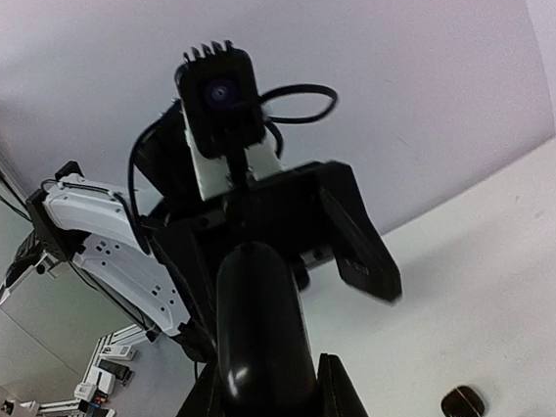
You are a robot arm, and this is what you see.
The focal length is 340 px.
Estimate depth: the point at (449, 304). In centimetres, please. It's 44.0 centimetres away.
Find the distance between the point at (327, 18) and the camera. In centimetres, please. That's 46.2 centimetres.
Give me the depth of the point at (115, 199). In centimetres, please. 34.0 centimetres, roughly.
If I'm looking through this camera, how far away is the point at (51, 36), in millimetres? Maybe 442 millimetres.
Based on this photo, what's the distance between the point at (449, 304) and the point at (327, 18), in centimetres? ~47.1 centimetres
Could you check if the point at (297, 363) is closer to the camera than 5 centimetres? no
